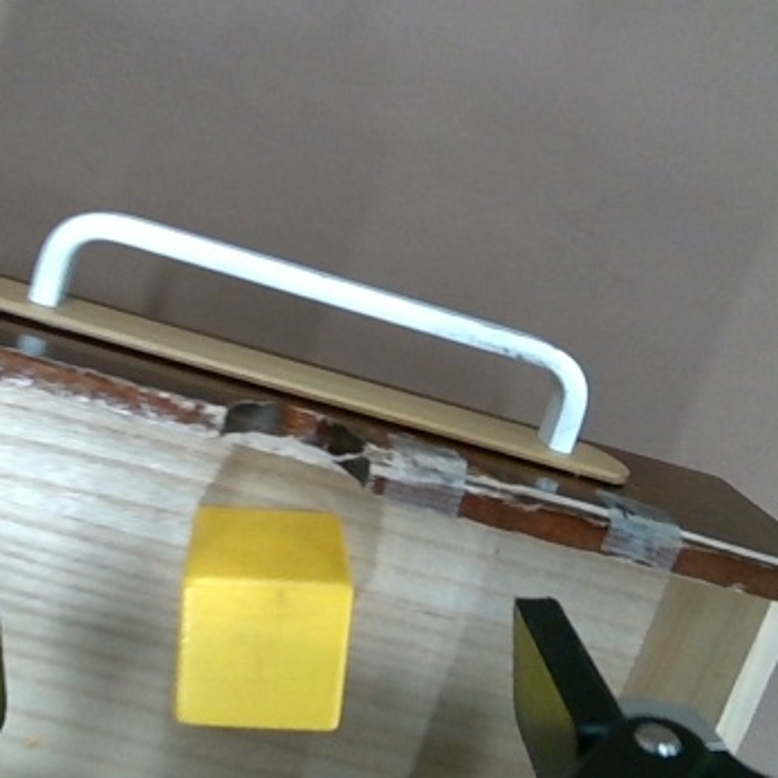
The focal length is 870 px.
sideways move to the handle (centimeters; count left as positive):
+4
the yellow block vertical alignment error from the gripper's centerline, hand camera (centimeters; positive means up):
-5
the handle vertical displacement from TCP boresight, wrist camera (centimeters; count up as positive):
+7
